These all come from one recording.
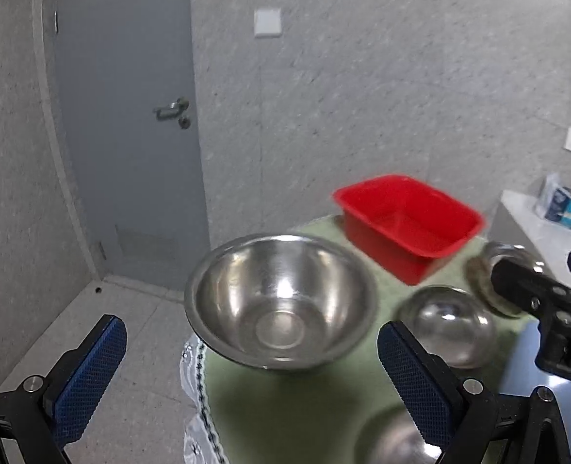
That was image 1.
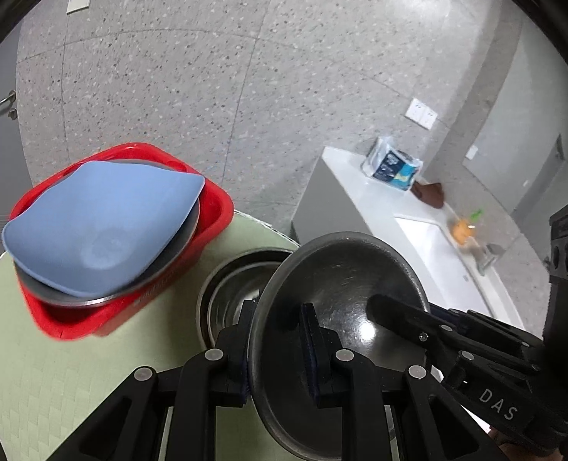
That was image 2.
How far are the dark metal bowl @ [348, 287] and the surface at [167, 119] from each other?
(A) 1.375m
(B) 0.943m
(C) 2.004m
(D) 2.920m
(B) 0.943m
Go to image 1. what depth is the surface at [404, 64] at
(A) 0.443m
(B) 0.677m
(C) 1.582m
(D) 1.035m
(B) 0.677m
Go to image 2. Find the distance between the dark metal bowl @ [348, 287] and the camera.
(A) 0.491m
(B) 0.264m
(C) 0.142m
(C) 0.142m
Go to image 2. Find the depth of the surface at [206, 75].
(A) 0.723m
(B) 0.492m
(A) 0.723m
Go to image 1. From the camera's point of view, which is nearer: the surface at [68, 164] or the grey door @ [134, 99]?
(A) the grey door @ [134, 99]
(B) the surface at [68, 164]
(A) the grey door @ [134, 99]
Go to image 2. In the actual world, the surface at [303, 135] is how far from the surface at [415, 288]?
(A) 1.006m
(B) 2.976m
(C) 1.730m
(A) 1.006m
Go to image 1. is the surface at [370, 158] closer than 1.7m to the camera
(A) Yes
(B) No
(A) Yes
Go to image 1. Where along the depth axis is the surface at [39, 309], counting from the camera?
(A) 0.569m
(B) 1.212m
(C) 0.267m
(B) 1.212m
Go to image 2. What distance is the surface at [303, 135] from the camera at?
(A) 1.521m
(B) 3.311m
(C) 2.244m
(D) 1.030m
(D) 1.030m
